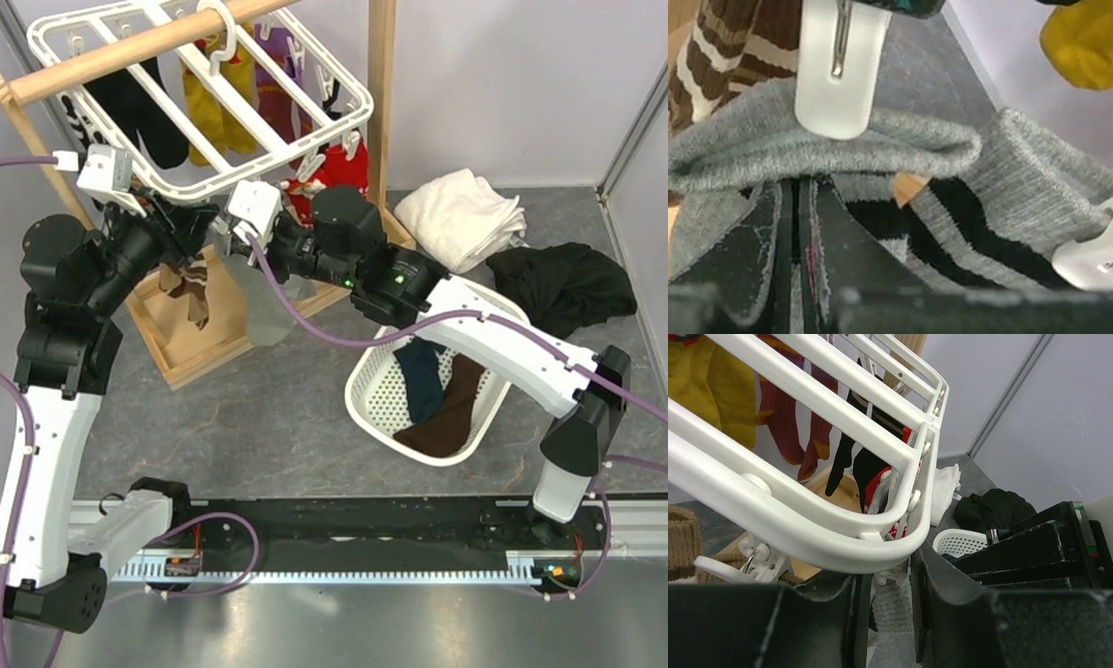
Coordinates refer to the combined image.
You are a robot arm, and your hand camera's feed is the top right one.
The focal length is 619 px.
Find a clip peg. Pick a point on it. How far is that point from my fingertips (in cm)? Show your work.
Where the fingertips would meet: pixel (798, 179), depth ≈ 14.9 cm
Clip peg: pixel (841, 85), depth ≈ 11.4 cm
Forward = object depth − fingertip depth = 11.4 − 14.9 = -3.5 cm
Right of the fingertips ≈ 0.8 cm
Down from the fingertips ≈ -2.2 cm
Total distance = √(forward² + right² + down²) = √((-3.5)² + 0.8² + (-2.2)²) = 4.2 cm
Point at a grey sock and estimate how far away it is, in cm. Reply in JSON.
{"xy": [825, 148], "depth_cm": 12.7}
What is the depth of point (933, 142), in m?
0.132
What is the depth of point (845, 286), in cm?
7.7
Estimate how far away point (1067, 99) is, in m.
0.658
